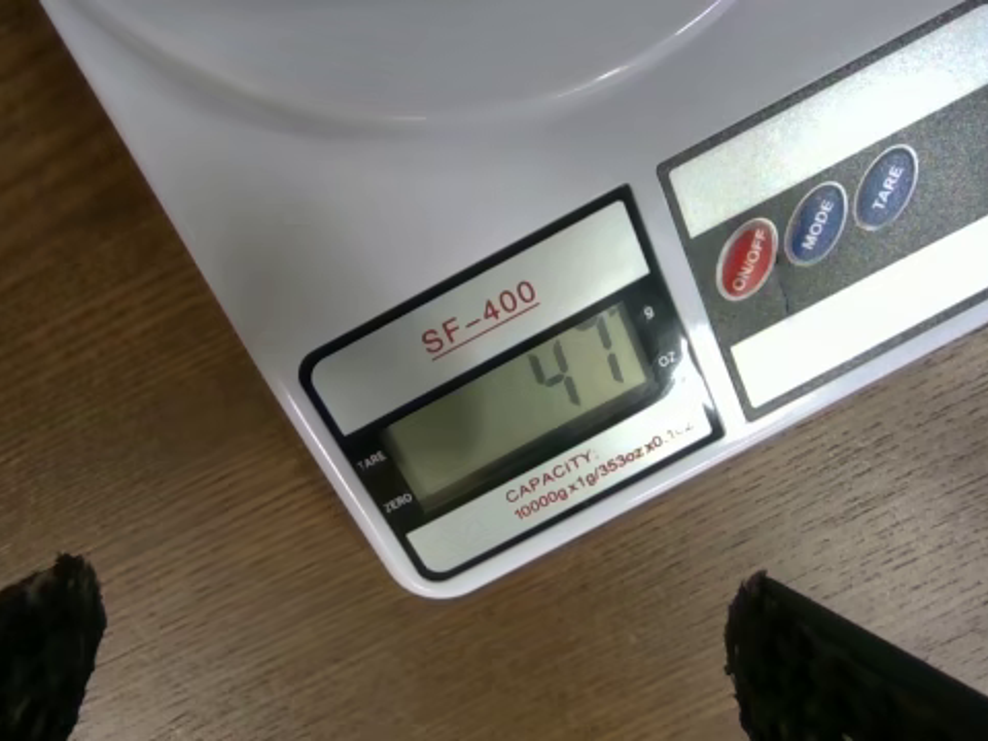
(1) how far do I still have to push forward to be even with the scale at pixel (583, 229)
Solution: roughly 48 mm
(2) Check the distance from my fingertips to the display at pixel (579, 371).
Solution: roughly 56 mm
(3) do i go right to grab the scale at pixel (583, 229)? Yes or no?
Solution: yes
